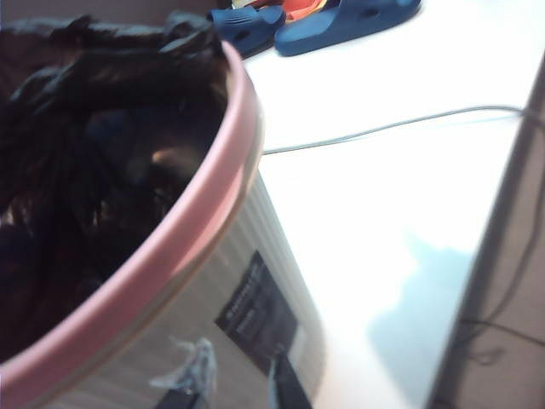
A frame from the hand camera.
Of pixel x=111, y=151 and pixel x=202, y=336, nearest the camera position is pixel x=111, y=151.
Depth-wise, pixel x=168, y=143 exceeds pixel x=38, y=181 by 0.028 m.
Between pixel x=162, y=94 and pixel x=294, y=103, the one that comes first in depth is pixel x=162, y=94.
